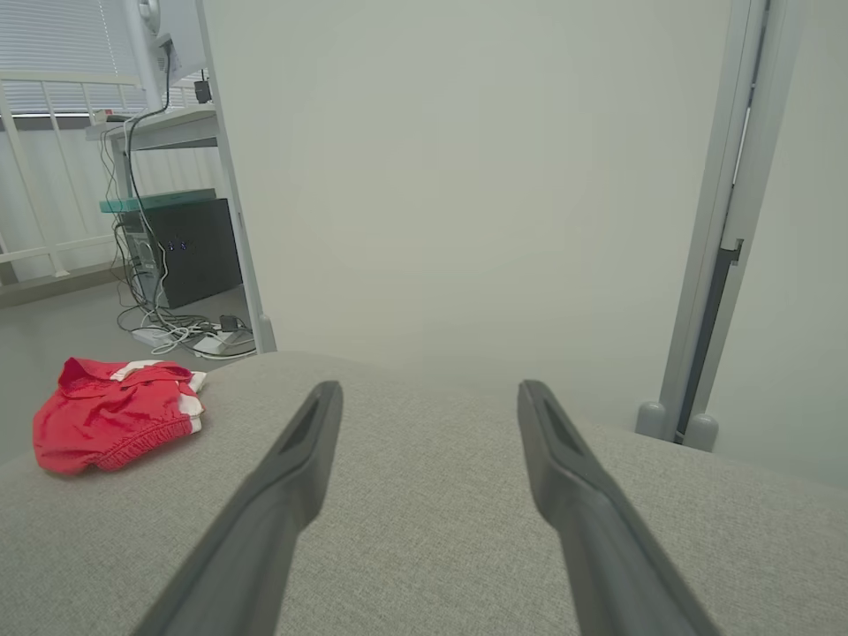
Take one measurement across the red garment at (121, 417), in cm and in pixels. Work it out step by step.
Physical size ~ 17.4 cm
Edge pixels: (35, 415), (202, 420)
Size in pixels = sqrt((202 - 35)**2 + (420 - 415)**2) = 167 px
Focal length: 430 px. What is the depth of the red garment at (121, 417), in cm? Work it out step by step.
Depth = focal length * physical size / size in pixels = 430 * 17.4 / 167 = 44.8 cm
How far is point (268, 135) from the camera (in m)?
0.95
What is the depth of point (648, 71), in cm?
54.6
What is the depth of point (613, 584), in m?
0.06
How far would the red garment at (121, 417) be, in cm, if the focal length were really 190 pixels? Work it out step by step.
Depth = focal length * physical size / size in pixels = 190 * 17.4 / 167 = 19.8 cm
